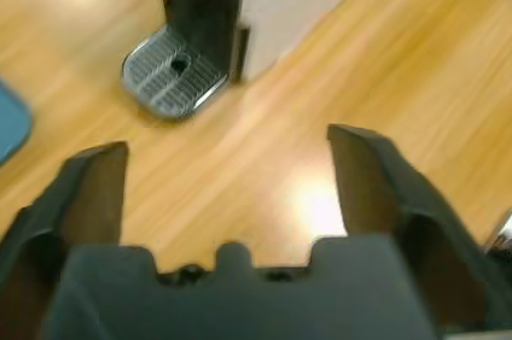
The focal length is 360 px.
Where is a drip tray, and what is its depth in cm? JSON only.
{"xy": [170, 77], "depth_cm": 33.5}
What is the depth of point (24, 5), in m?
0.374
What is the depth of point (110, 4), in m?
0.381
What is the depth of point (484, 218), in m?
0.343
